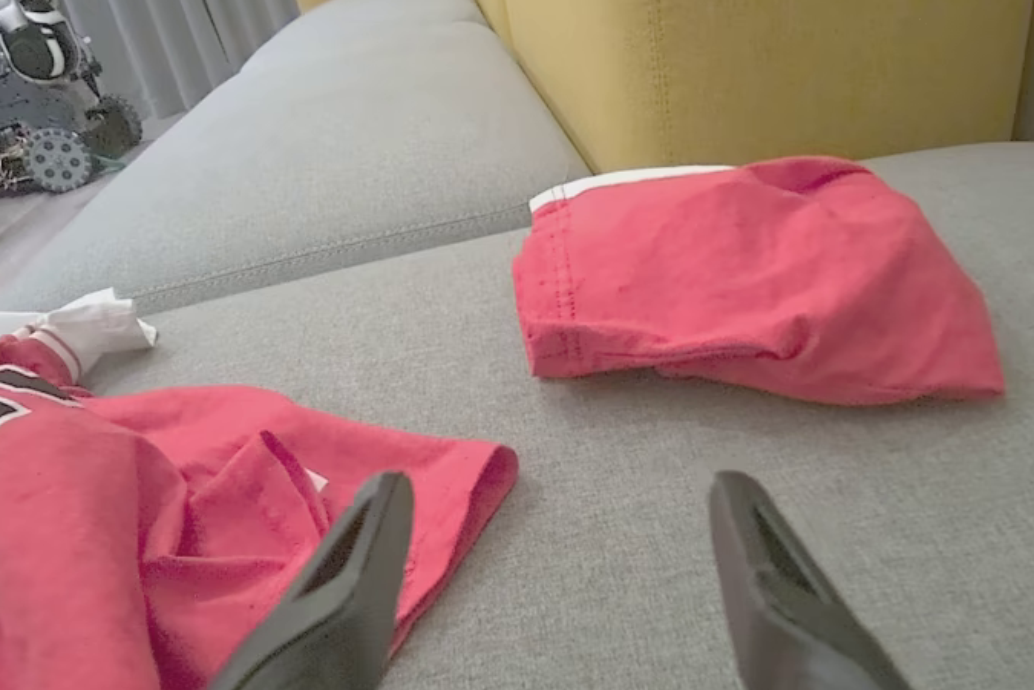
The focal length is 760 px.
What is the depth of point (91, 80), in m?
2.679
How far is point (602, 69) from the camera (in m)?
0.618
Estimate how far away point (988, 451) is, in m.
0.223
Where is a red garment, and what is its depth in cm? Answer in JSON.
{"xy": [765, 276], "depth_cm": 24.5}
